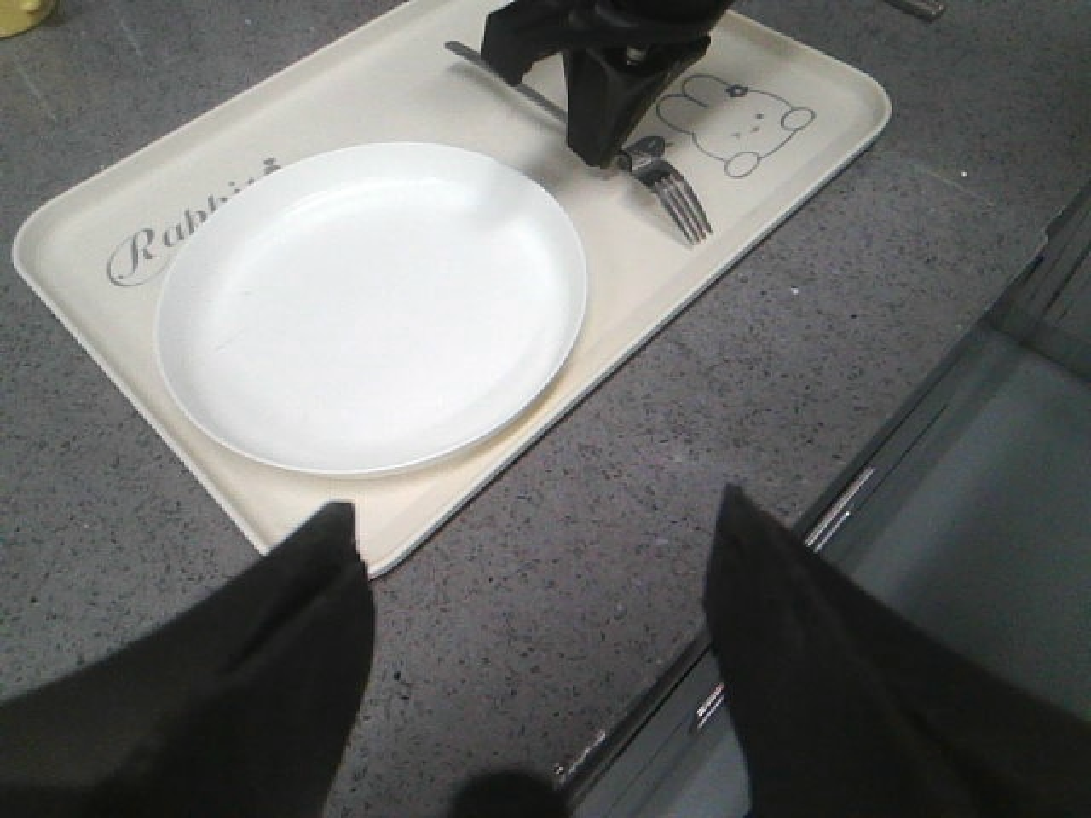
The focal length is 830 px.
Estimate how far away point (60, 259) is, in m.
0.401
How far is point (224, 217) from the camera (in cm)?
38.7
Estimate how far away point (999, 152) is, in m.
0.417
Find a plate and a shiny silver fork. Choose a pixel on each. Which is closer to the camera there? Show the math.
Plate: pixel (380, 302), depth: about 37.5 cm
Shiny silver fork: pixel (641, 161), depth: about 41.8 cm
Compare the depths: 37.5 < 41.8
Closer: plate
